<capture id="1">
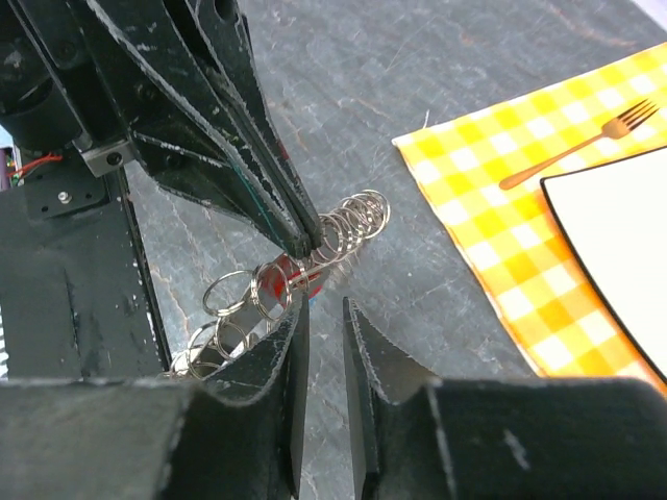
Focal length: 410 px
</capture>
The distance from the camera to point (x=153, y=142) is 5.9 in.
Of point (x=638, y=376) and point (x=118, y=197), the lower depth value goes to point (x=638, y=376).
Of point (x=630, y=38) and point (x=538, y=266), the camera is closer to point (x=538, y=266).
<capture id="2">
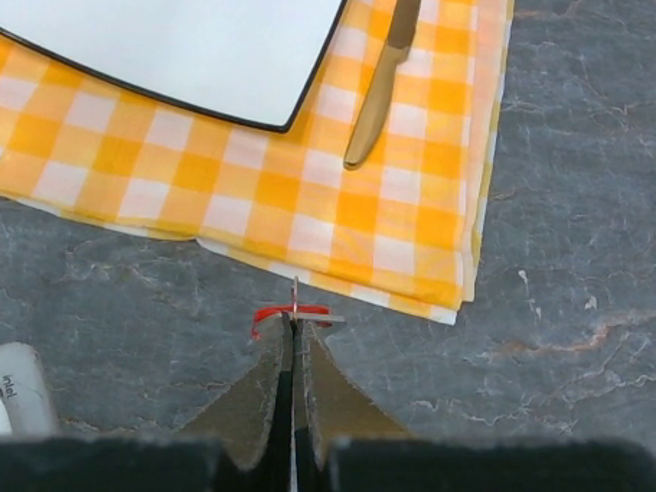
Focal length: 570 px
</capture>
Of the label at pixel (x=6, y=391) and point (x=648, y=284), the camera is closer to the label at pixel (x=6, y=391).
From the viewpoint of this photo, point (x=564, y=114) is 16.6 in away.
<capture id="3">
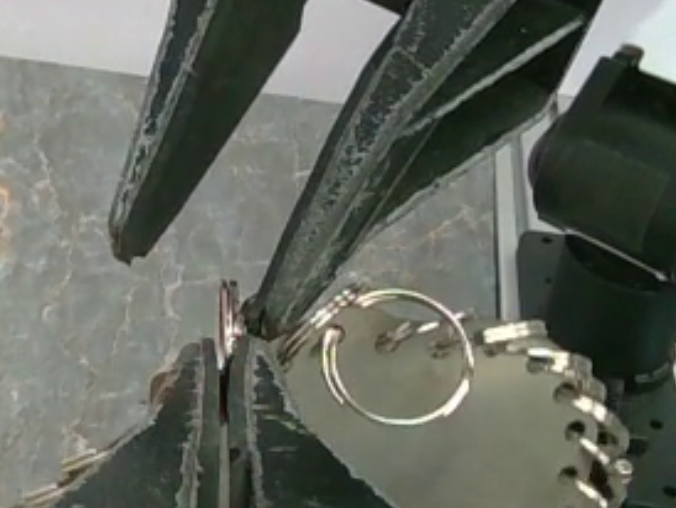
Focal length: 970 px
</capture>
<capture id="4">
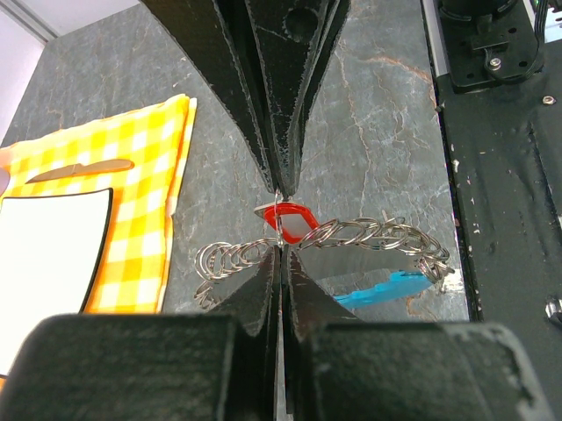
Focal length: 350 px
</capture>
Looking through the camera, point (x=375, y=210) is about 11.7 in away.
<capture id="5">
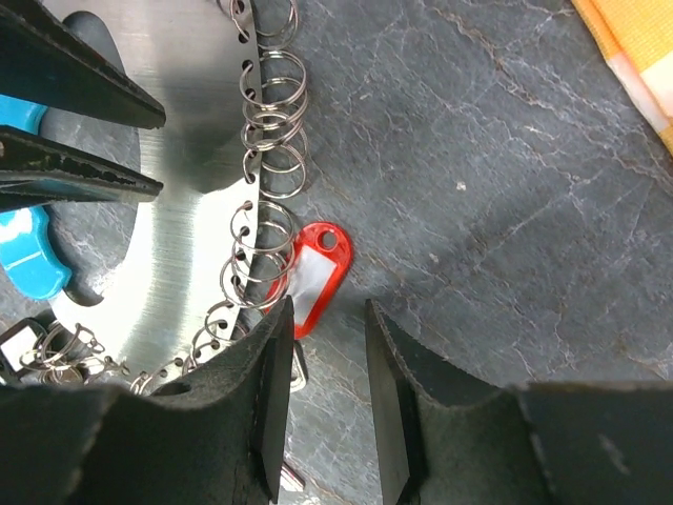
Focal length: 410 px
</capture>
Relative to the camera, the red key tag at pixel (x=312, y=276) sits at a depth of 6.0 in.
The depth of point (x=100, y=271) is 6.9 in.
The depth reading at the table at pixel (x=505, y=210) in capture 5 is 5.3 in.
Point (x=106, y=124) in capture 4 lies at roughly 19.2 in from the camera.
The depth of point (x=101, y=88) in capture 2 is 13.7 in.
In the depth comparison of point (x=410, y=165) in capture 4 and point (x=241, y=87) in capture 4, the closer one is point (x=241, y=87) in capture 4.
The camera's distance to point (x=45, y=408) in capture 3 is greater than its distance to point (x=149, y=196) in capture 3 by 10.6 in.
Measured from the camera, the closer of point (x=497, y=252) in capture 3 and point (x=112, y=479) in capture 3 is point (x=112, y=479) in capture 3.
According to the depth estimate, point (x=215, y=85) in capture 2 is 13.8 in from the camera.
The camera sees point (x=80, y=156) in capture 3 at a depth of 23.9 in.
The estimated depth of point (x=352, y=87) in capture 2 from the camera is 15.3 in.
